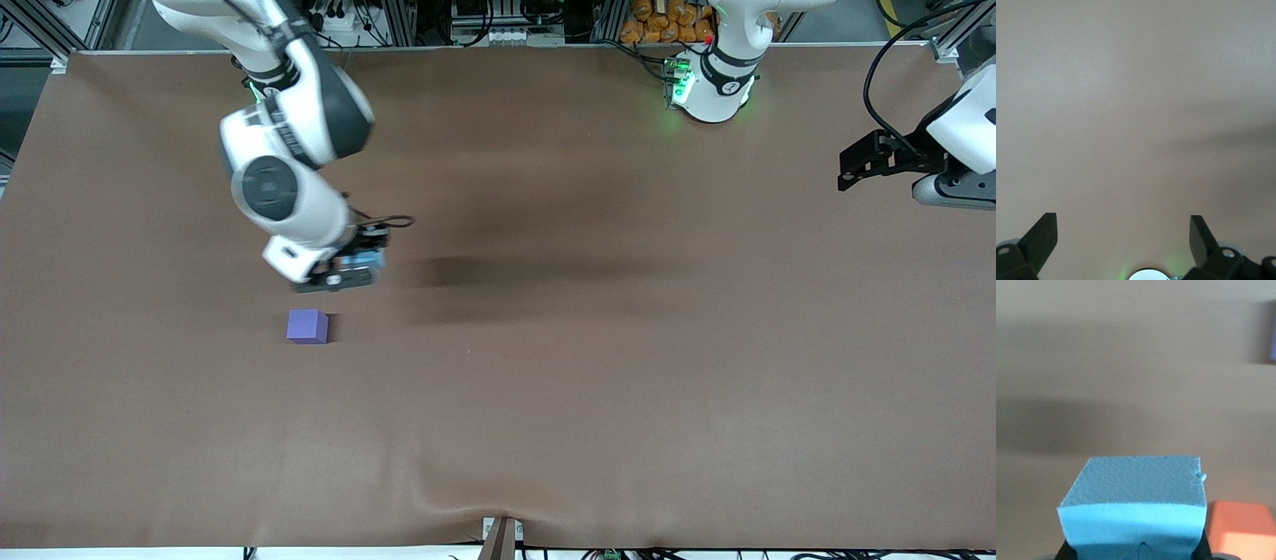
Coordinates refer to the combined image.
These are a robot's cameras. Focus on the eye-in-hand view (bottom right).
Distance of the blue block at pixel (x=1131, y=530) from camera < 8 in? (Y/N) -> Y.
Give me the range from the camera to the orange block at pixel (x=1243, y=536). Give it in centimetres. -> 34.8 cm.
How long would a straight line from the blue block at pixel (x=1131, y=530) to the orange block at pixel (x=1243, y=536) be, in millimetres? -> 259 mm.
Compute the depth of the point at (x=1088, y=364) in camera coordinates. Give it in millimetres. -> 349 mm.
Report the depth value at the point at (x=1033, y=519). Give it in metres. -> 0.426 m.
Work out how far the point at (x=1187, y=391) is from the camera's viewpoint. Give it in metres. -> 0.349 m.
